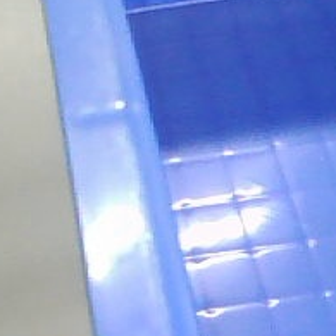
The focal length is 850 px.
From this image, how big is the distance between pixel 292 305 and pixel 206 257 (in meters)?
0.043

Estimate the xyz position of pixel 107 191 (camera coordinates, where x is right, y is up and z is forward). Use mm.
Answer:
(-8, -3, 114)

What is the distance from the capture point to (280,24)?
349mm

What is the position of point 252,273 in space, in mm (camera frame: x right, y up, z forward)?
(32, -40, 321)

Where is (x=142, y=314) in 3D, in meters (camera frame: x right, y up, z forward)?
(-0.003, -0.017, 0.100)

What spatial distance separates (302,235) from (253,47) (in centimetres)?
8.4

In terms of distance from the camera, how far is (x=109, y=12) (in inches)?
5.46

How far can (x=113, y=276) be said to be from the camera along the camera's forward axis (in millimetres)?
103

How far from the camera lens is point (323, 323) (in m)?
0.287

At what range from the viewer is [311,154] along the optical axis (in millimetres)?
315

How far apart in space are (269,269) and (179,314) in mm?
213

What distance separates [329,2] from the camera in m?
0.357

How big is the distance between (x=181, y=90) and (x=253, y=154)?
4.8 centimetres

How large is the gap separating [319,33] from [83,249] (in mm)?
241

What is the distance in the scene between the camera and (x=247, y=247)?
32.2 centimetres

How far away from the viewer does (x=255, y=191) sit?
1.055 ft

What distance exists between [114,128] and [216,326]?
0.214 m

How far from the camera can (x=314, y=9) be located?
1.162 feet
